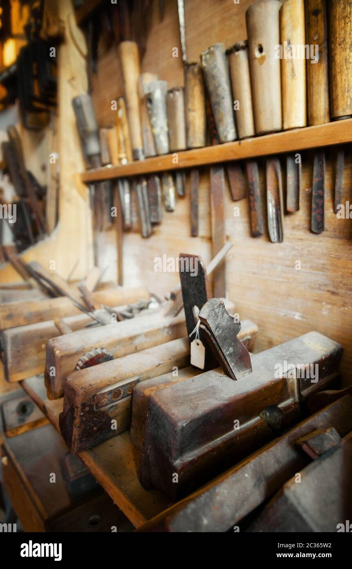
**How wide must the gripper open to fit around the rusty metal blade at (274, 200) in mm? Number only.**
19

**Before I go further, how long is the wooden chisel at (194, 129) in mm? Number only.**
238

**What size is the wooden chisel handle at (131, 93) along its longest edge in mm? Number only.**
196

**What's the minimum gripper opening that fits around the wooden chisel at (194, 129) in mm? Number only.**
26

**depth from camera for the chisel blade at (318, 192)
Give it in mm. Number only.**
445

